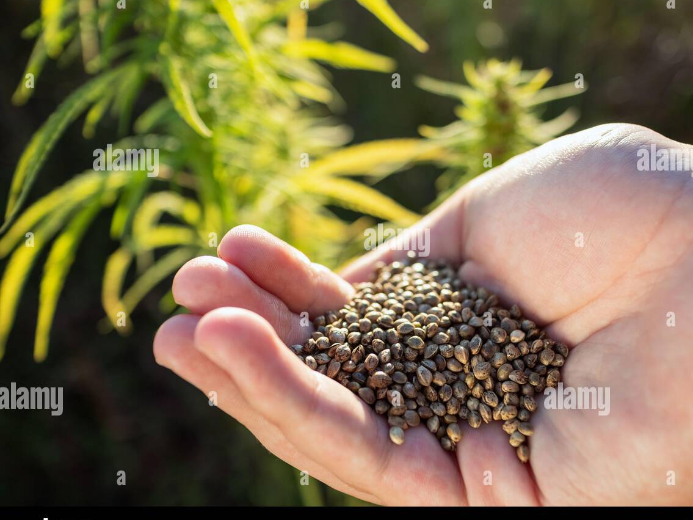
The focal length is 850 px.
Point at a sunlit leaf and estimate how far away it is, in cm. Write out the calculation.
Location: (58, 273)
Opposite edges: (33, 356), (95, 198)
Size in the image = √((95 − 33)² + (356 − 198)²) = 170 px
Real size ≈ 7.0 cm
Distance = focal length × real size ÷ size in the image = 850 × 7.0 ÷ 170 = 35.0 cm
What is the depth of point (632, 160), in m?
0.336
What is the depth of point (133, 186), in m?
0.349
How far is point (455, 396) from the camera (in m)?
0.344
